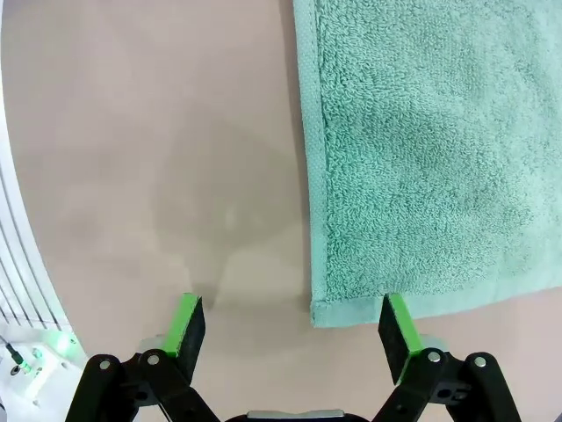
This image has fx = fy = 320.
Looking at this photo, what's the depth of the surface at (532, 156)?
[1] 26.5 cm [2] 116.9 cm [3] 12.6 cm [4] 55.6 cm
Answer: 3
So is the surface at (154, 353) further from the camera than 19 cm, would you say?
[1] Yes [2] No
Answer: 2
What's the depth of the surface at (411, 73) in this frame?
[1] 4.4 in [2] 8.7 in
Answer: 1
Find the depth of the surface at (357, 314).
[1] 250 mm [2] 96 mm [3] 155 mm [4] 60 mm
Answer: 3
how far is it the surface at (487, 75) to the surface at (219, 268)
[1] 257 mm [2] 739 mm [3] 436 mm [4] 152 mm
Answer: 4
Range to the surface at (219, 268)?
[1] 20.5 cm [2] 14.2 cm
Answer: 2
